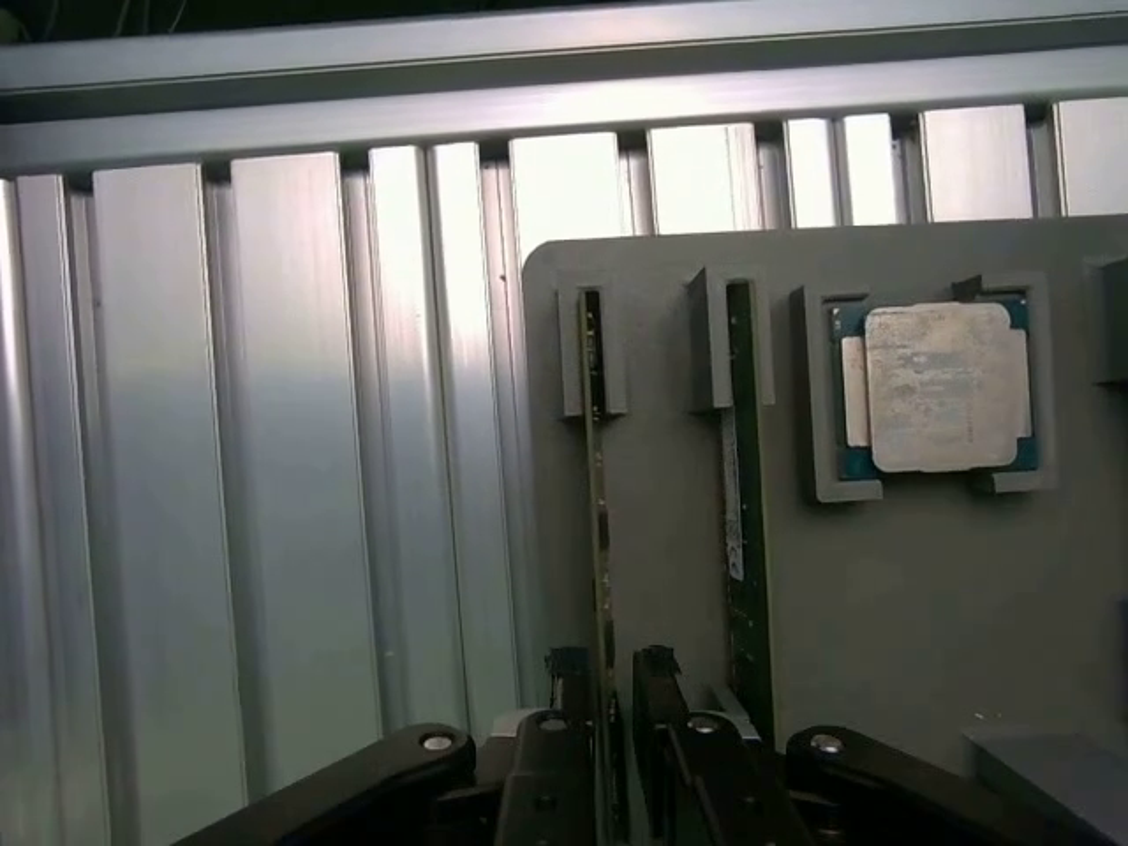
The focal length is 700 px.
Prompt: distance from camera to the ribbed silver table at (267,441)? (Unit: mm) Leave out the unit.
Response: 195

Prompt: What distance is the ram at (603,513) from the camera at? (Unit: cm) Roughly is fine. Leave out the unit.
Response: 18

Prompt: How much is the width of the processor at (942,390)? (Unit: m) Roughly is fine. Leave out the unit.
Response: 0.05

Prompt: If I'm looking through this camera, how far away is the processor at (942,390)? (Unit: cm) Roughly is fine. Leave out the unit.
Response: 18

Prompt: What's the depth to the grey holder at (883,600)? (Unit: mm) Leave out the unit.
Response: 188

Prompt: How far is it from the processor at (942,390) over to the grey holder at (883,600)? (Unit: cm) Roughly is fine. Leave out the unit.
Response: 6

